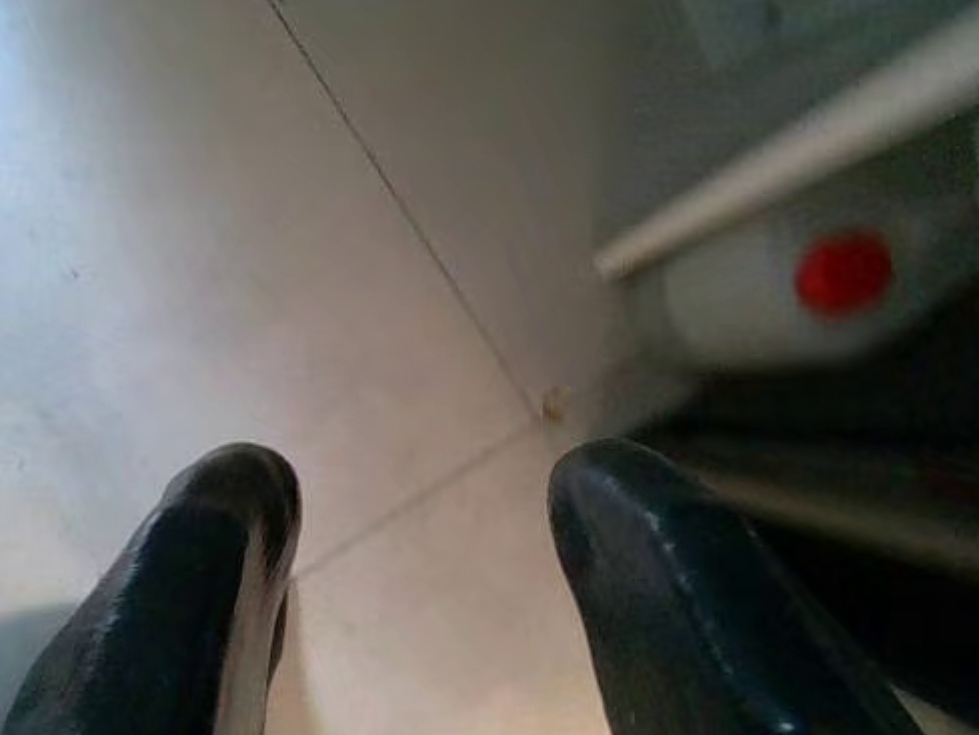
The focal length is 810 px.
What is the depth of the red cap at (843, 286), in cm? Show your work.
Actual size ~ 4.6 cm
Endpoints: (843, 233), (843, 315)
Size in the image = 315 - 233 = 82 px
Distance = focal length * actual size / size in the image = 810 * 4.6 / 82 = 45.4 cm
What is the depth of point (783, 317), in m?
0.500
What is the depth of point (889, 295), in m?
0.431
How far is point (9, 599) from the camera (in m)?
0.660
